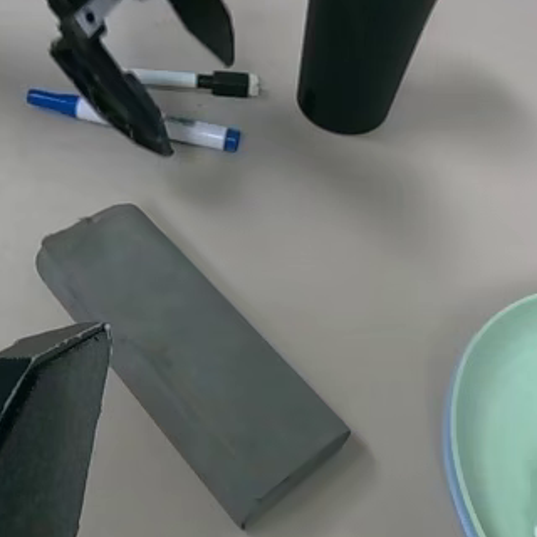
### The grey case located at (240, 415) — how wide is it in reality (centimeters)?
5.6 centimeters

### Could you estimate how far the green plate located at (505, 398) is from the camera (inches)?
11.3 inches

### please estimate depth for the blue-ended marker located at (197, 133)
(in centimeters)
38.0 centimeters

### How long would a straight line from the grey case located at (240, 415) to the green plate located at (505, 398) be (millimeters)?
118 millimeters

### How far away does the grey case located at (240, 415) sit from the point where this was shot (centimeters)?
26.1 centimeters

